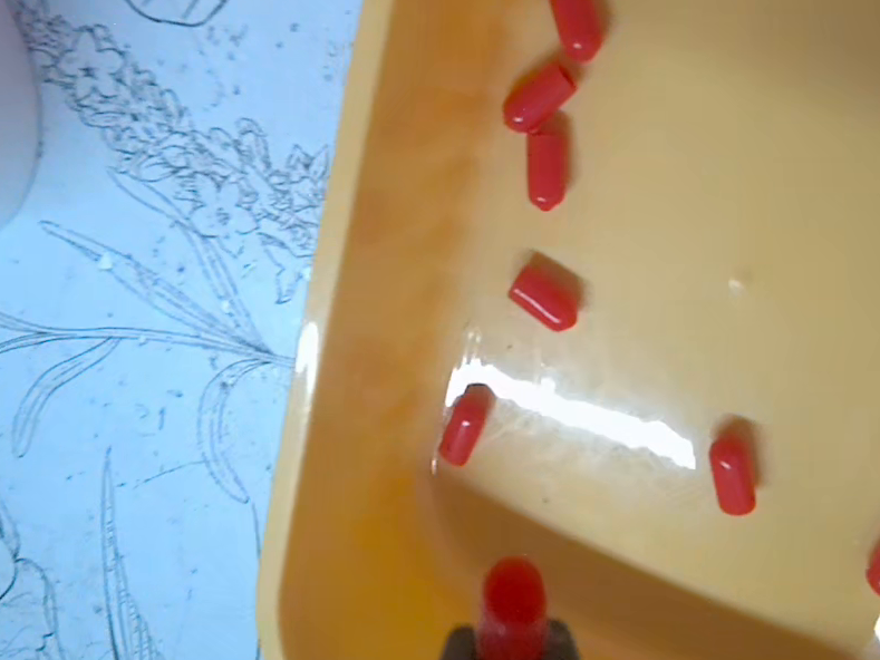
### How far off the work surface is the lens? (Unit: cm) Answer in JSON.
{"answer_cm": 18.8}

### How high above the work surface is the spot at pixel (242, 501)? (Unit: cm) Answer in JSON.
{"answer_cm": 0.0}

